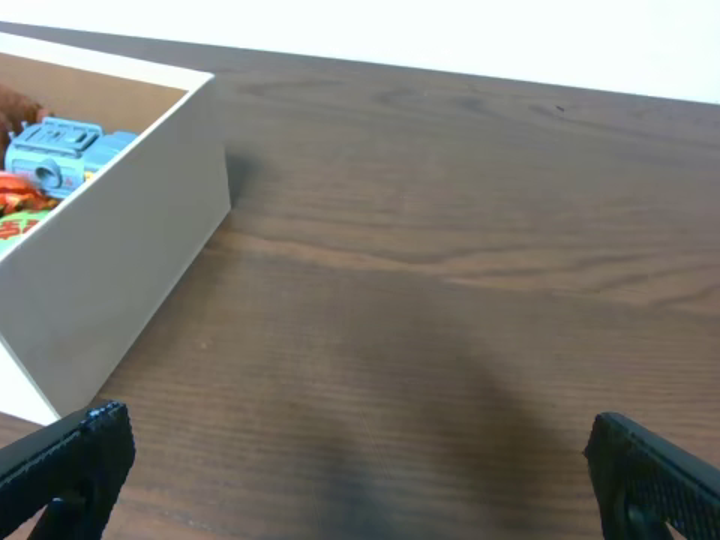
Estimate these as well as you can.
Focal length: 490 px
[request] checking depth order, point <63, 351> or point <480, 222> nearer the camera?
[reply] point <63, 351>
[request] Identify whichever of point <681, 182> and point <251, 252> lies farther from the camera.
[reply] point <681, 182>
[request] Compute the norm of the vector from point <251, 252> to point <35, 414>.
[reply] 15.2 cm
